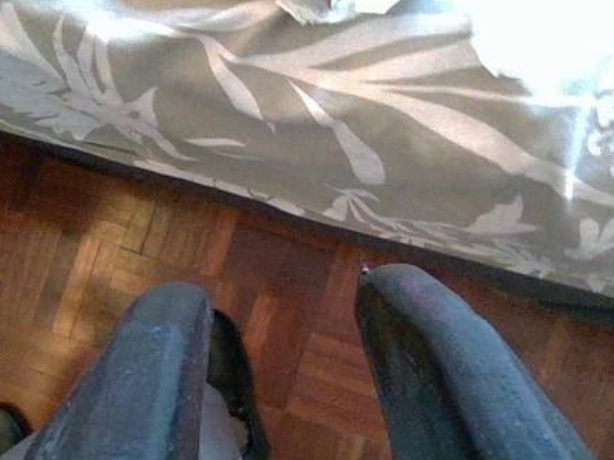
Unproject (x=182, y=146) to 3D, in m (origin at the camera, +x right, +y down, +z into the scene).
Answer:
(-0.081, -0.053, 0.356)

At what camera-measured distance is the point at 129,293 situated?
0.68 metres

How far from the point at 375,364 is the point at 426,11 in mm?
189

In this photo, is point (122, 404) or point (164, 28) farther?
point (164, 28)

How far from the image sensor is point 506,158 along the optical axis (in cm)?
27.5

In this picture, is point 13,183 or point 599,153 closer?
point 599,153

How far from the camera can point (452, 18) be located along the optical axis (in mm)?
243

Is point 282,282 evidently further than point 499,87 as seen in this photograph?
Yes

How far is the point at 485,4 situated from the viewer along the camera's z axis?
24.0 cm

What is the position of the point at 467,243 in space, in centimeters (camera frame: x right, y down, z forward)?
(10.3, 1.0, 36.2)

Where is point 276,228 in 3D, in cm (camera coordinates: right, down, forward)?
(-3.8, 0.0, 67.7)

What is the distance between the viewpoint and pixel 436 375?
0.07 meters

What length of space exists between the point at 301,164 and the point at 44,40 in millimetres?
153

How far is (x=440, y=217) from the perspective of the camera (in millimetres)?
338

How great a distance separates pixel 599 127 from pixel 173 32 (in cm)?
20.2

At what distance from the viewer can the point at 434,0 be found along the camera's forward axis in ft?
0.79

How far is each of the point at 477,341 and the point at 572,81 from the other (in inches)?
8.80

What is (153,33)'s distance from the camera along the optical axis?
0.27 m

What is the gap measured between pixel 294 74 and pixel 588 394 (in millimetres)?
629

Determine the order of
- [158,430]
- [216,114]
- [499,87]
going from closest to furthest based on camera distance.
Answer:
[158,430] < [499,87] < [216,114]

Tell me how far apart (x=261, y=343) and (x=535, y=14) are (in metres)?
0.51

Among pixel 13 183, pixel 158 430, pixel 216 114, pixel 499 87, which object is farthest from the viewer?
pixel 13 183

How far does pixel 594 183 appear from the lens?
0.27m
